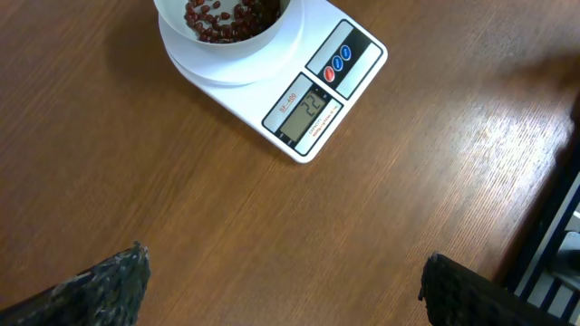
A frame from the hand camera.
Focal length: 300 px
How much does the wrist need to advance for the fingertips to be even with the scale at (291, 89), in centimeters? 22.7
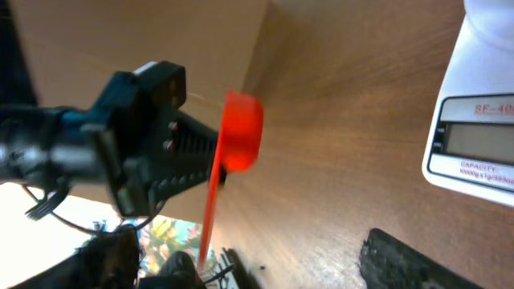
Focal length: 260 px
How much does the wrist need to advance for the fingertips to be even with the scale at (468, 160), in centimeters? 7.6
